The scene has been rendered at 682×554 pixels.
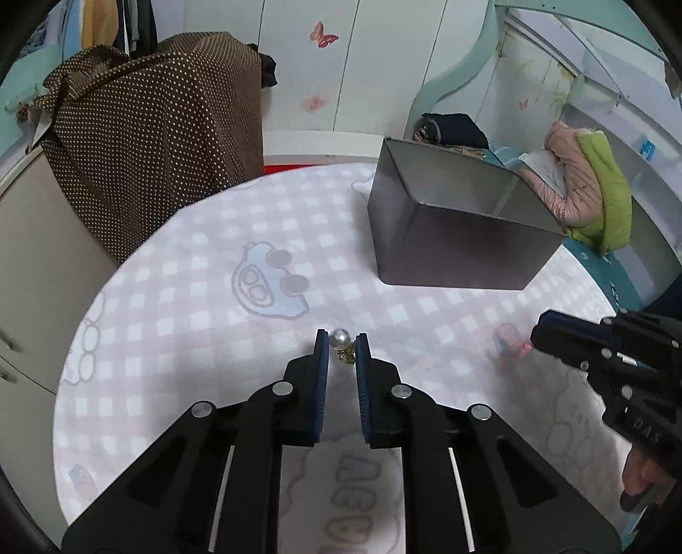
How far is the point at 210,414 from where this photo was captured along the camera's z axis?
0.063 m

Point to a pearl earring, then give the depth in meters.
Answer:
(341,339), 0.131 meters

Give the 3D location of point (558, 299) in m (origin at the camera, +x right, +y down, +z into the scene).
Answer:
(0.216, 0.025, 0.194)

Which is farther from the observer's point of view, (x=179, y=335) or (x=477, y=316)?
(x=477, y=316)

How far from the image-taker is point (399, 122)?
116.3 centimetres

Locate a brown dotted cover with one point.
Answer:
(149, 141)

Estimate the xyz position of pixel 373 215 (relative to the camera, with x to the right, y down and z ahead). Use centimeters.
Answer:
(2.5, -4.7, 20.5)

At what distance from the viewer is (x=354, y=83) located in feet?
3.208

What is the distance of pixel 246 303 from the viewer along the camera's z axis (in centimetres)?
15.3

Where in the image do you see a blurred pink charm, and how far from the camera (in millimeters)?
(509, 343), 158 millimeters

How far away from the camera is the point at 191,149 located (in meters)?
0.403

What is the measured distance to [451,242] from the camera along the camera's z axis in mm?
147

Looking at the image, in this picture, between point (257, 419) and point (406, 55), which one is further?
point (406, 55)

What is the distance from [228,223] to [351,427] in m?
0.171

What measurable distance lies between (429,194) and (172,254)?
0.737 feet

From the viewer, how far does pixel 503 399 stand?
0.130 m

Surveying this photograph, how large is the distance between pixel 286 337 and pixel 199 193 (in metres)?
0.466

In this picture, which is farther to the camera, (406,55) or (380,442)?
(406,55)

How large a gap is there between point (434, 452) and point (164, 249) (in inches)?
8.18

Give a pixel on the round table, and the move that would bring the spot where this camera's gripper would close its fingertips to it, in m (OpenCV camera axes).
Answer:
(192,272), offset (-0.103, -0.036, 0.029)

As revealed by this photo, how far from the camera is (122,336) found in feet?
0.393
